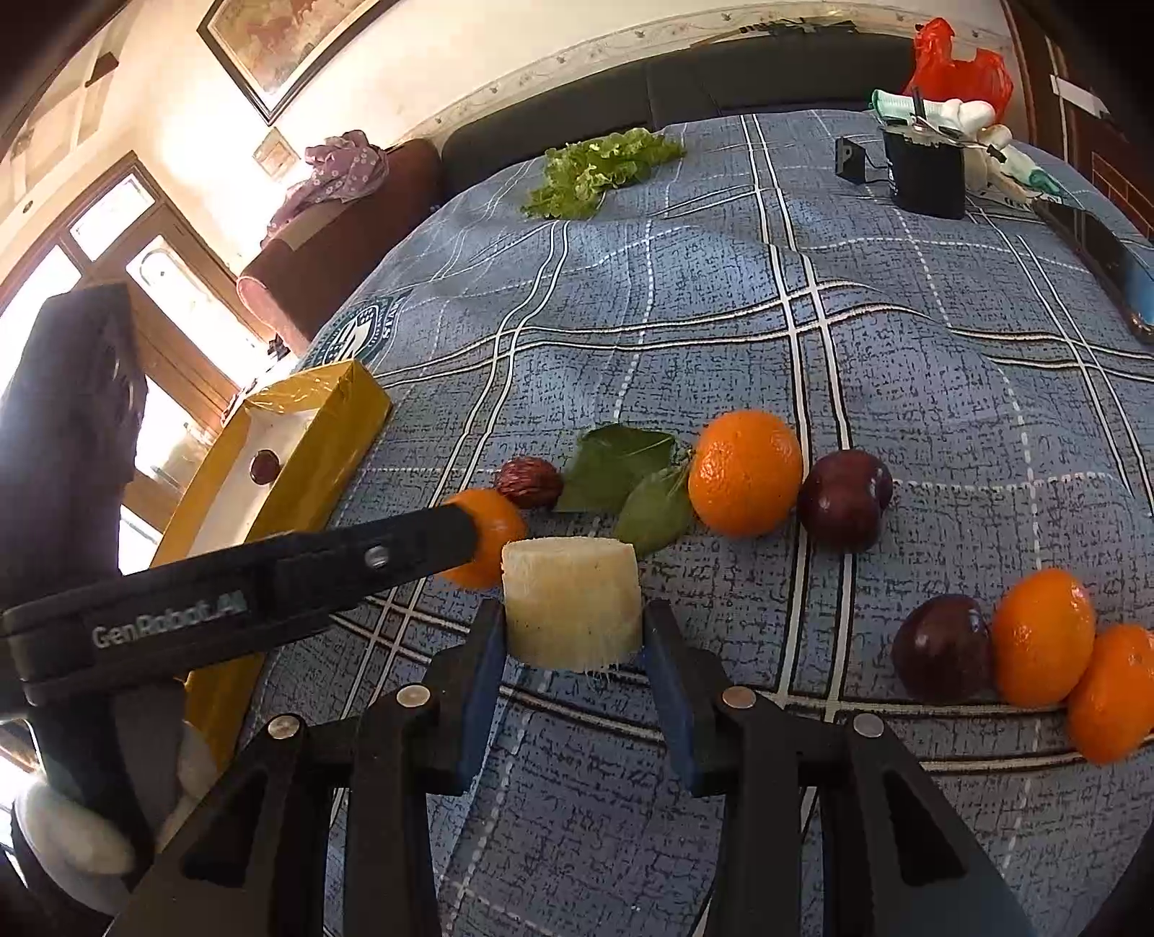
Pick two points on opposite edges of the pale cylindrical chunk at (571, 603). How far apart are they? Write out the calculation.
Real span ≈ 3.5 cm
Edges: (505, 606), (641, 601)
Span in pixels = √((641 - 505)² + (606 - 601)²) = 136 px
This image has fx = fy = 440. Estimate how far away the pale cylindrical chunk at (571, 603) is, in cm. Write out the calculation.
Distance = focal length × real span / span in pixels = 440 × 3.5 / 136 = 11.3 cm
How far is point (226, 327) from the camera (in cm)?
231.5
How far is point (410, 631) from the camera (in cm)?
16.5
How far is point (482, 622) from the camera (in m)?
0.104
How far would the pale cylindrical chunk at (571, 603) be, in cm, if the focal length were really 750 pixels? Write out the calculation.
Distance = focal length × real span / span in pixels = 750 × 3.5 / 136 = 19.3 cm
